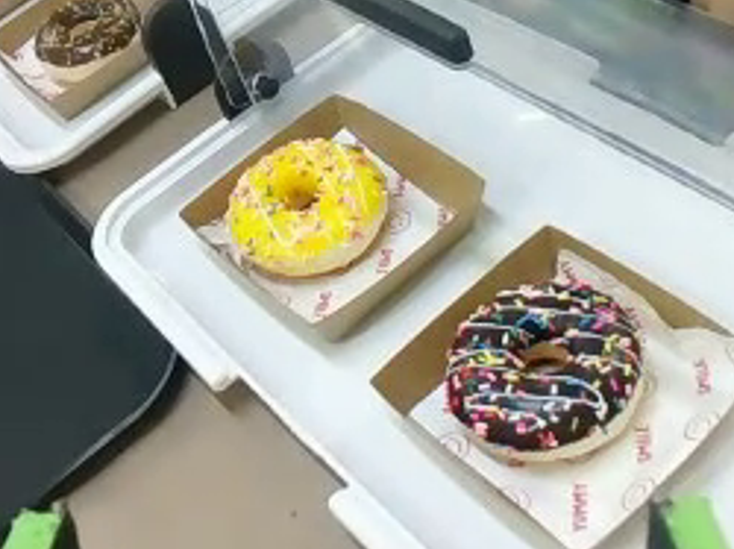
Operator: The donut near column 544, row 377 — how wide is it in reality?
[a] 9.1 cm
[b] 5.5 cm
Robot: [a]
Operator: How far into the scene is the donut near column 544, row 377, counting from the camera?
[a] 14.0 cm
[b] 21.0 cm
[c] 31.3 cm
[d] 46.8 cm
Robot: [d]
